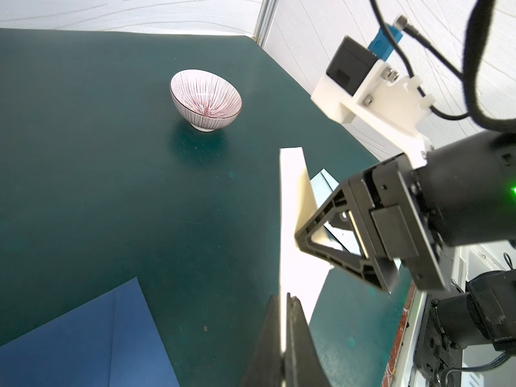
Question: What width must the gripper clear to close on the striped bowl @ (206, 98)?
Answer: 11.3 cm

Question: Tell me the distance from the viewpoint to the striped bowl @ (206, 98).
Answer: 39.5 cm

